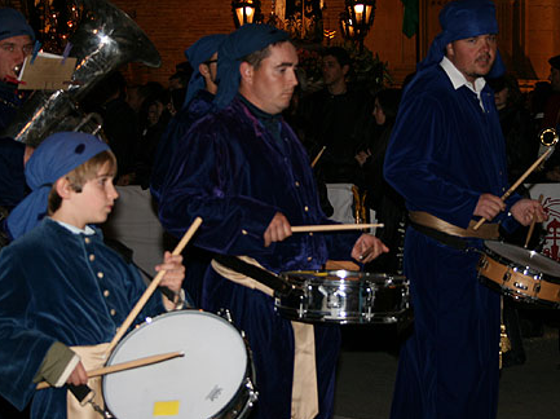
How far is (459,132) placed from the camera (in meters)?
5.83

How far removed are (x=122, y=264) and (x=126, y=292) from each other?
12 centimetres

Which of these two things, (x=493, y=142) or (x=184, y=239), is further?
(x=493, y=142)

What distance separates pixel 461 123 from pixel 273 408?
1.90 metres

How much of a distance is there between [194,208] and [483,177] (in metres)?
1.86

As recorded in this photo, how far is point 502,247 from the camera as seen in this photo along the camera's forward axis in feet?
18.4

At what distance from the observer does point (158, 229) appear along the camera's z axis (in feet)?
35.2

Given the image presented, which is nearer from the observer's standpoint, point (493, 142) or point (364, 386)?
point (493, 142)

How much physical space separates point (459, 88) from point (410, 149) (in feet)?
1.32

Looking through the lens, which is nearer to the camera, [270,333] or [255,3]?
[270,333]

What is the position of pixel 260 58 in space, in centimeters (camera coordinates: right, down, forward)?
(-8, -62, 481)

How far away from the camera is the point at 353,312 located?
440 centimetres

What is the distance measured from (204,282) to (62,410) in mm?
1034

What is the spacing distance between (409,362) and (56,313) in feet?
8.46

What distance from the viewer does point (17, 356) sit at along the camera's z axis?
12.6 feet

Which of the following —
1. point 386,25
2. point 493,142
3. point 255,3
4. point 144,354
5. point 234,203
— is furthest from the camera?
point 386,25

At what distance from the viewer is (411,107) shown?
5916 millimetres

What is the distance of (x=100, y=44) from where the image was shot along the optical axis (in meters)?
5.41

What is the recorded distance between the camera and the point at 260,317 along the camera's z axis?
472cm

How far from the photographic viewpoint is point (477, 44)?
229 inches

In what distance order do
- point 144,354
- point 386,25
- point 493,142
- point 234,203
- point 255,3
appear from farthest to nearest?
point 386,25, point 255,3, point 493,142, point 234,203, point 144,354

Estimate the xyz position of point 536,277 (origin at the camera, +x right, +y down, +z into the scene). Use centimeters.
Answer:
(116, 31, 527)

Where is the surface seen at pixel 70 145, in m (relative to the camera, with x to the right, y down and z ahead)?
(-0.74, -0.23, 4.14)
